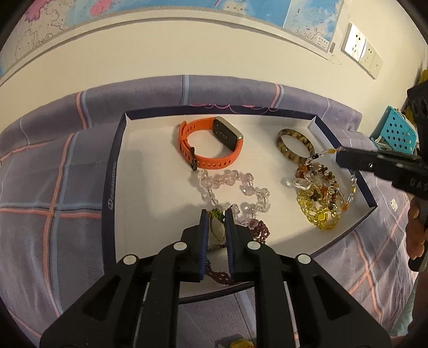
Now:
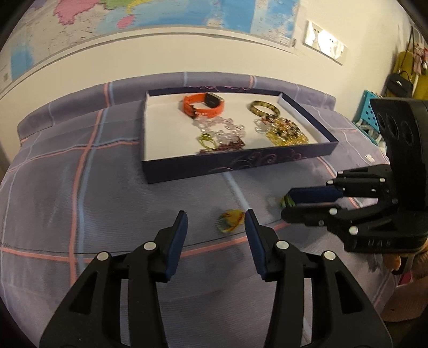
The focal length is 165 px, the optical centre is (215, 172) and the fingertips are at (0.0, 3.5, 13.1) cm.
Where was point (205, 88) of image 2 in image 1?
[215, 108]
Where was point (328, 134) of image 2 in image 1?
[368, 193]
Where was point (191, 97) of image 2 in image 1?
[192, 124]
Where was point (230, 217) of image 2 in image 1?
out of view
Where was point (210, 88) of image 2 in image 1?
[221, 107]
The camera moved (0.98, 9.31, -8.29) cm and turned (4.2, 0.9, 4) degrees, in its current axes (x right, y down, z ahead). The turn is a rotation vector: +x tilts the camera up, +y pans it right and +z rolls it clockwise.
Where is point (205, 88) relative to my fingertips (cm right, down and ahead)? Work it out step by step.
Match in image 1: (215, 108)
Lens distortion: too large to triangulate
Estimated depth ~ 27.8 cm
Right of the camera ~ -1.8 cm
Down from the camera ~ -15.7 cm
From the fingertips = (right, down, depth) - fingertips = (-1.8, -15.7, 27.8) - (0.0, 3.5, 13.1) = (-1.8, -19.2, 14.7) cm
Between the fingers? no
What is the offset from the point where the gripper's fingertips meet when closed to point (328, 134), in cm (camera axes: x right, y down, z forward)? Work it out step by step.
Match in image 1: (368, 193)
Lens distortion: too large to triangulate
Estimated depth ~ 23.8 cm
Right of the camera ~ 20.3 cm
Down from the camera ~ -6.9 cm
From the fingertips = (right, down, depth) - fingertips = (20.3, -6.9, 23.8) - (0.0, 3.5, 13.1) = (20.3, -10.4, 10.7) cm
Between the fingers? no
